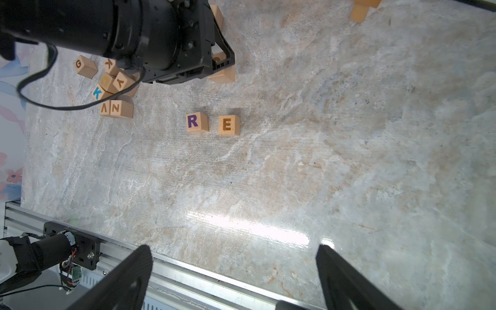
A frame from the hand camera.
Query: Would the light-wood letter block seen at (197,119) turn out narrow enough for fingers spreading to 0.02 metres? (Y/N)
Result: N.
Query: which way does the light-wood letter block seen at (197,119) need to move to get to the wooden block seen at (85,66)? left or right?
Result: left
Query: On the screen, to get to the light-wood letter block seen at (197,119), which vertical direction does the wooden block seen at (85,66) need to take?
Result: down
